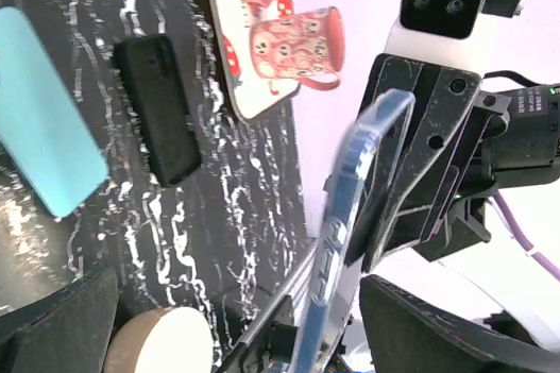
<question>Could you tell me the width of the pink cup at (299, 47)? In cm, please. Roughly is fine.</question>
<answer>about 14 cm</answer>
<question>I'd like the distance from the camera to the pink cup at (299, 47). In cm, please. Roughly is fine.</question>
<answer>about 57 cm</answer>
